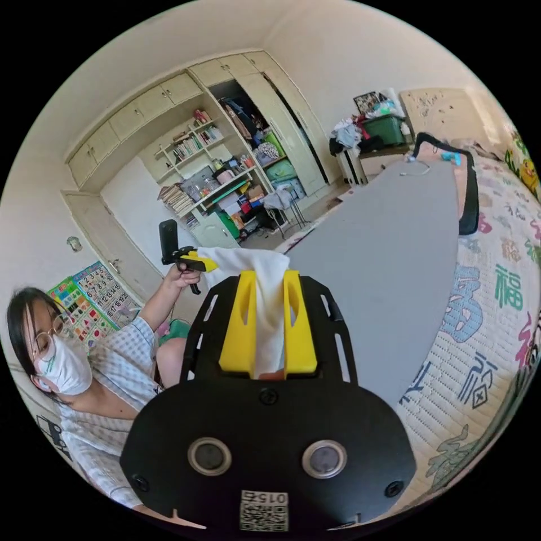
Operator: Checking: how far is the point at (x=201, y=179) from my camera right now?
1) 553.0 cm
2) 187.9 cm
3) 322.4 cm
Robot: 2)
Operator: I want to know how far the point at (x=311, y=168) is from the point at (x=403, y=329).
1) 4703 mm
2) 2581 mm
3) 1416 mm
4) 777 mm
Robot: 2)
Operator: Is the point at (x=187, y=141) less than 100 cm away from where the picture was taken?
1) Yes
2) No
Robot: 2)
